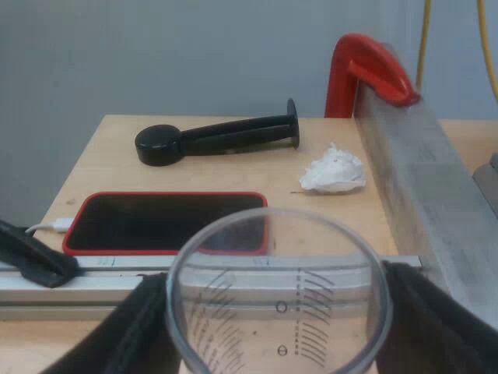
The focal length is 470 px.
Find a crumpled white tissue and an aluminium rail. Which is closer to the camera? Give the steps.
Crumpled white tissue: at (334, 170), depth ≈ 39.0 cm
Aluminium rail: at (101, 273), depth ≈ 29.8 cm
Comparison: 29.8 < 39.0
Closer to the camera: aluminium rail
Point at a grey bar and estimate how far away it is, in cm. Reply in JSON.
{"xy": [428, 180], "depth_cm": 33.9}
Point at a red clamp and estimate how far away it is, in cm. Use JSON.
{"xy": [362, 70], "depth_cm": 46.2}
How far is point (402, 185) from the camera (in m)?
0.344
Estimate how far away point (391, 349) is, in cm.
9.5
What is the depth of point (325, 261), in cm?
13.8
